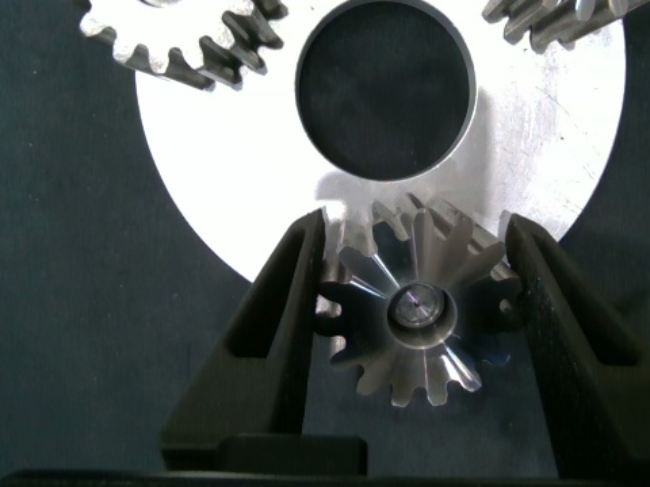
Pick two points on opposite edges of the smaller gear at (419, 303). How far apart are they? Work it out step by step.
True size ≈ 4.7 cm
Endpoints: (321, 288), (510, 318)
Apparent size = sqrt((510 - 321)^2 + (318 - 288)^2) = 191 px
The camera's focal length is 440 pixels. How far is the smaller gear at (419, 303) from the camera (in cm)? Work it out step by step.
Distance = focal length * true size / apparent size = 440 * 4.7 / 191 = 10.8 cm
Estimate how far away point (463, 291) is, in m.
0.104
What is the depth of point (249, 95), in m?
0.122
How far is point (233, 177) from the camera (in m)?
0.127
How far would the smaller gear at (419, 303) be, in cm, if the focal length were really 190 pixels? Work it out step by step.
Distance = focal length * true size / apparent size = 190 * 4.7 / 191 = 4.7 cm
